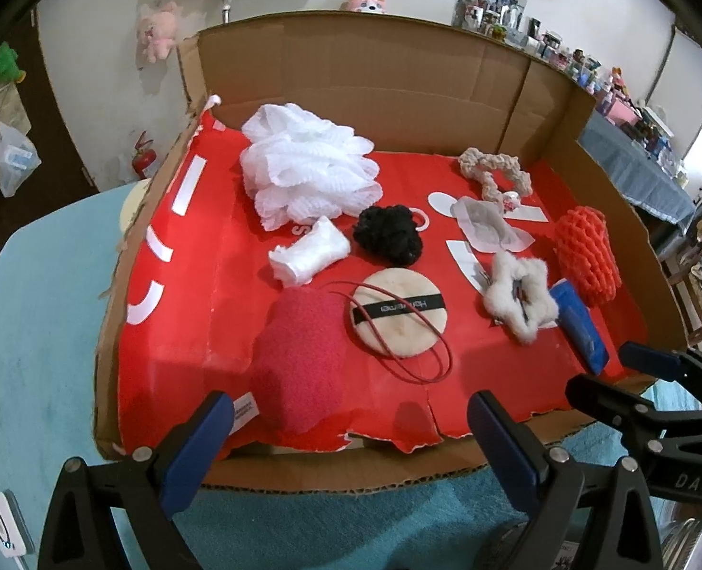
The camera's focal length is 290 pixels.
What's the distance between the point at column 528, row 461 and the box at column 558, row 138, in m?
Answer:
0.328
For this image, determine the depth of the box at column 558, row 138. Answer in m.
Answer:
0.231
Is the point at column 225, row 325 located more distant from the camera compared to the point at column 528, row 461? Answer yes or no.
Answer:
yes
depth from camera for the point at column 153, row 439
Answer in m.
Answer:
0.090
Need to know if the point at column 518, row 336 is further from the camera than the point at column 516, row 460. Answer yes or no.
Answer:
yes
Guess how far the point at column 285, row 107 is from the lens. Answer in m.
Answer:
0.162
